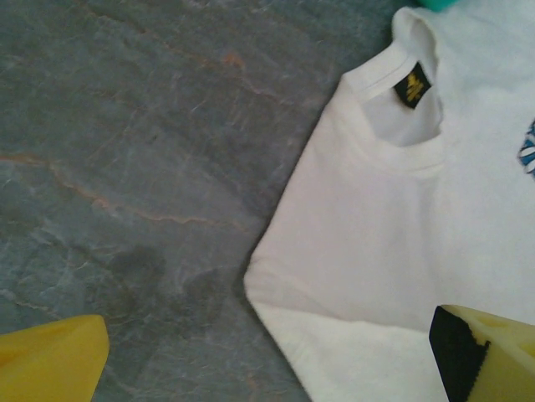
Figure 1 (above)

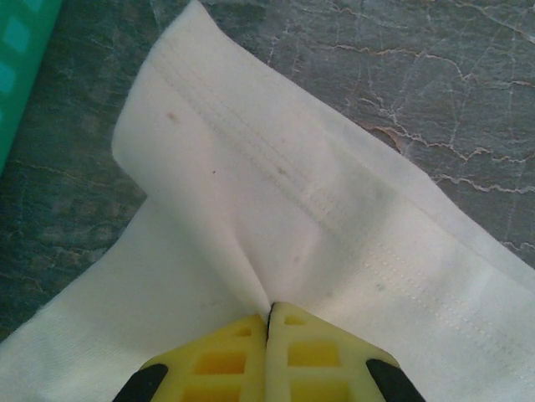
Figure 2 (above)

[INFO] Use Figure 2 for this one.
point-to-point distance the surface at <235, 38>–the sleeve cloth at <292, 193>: 2 inches
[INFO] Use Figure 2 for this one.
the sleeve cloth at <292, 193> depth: 4 inches
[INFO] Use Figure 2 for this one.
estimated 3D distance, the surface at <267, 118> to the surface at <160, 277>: 2 inches
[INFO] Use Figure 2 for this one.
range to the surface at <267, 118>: 4 inches
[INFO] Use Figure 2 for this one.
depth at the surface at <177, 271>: 4 inches
